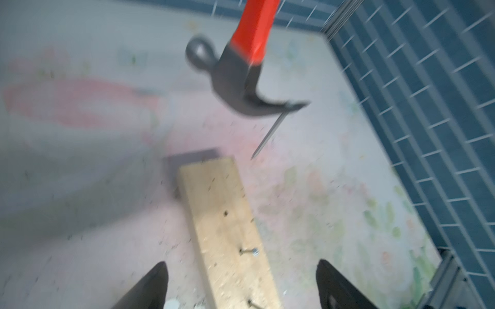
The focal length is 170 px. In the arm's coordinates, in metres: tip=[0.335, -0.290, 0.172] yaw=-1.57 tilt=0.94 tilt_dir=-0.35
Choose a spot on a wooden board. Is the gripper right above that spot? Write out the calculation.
Wooden board: pixel (238, 277)
Spot straight below the gripper: (195, 252)
Error right in the image ~ 0.049 m
Error up in the image ~ -0.026 m
Image right, in the arm's axes = (cos(yaw), sin(yaw)) = (cos(-1.57), sin(-1.57)) = (0.001, -1.000)
Image up, in the arm's axes = (-sin(yaw), cos(yaw)) = (1.000, 0.001)
Move = error right * image right + error up * image up = 0.049 * (0.001, -1.000) + (-0.026) * (1.000, 0.001) = (-0.026, -0.049) m
New position = tip + move = (0.335, -0.290) + (-0.026, -0.049) = (0.309, -0.339) m
Length of the move = sqrt((-0.026)**2 + (-0.049)**2) = 0.055 m
Lined up (within 0.02 m)? 0.055 >= 0.02, so no
